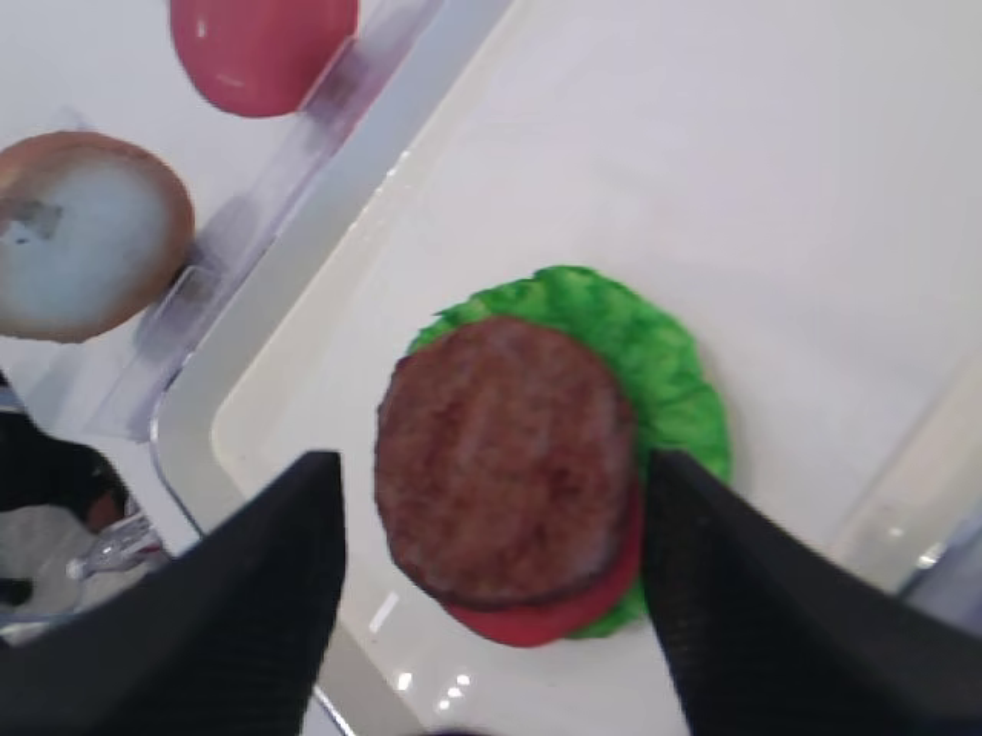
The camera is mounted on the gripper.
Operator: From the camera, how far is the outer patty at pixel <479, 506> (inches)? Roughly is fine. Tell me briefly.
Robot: The camera is 9 inches from the outer patty at pixel <479, 506>.
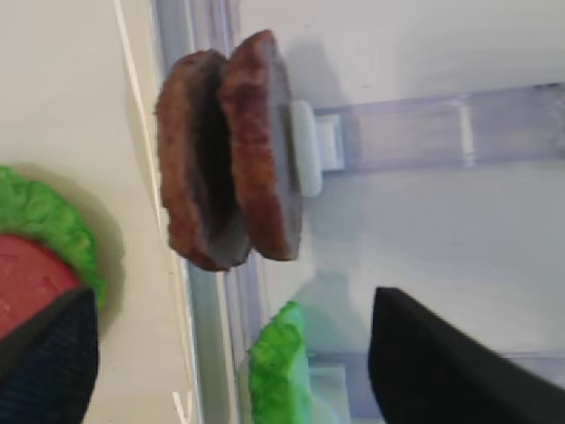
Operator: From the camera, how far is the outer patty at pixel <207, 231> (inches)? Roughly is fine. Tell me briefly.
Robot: The camera is 7 inches from the outer patty at pixel <207, 231>.
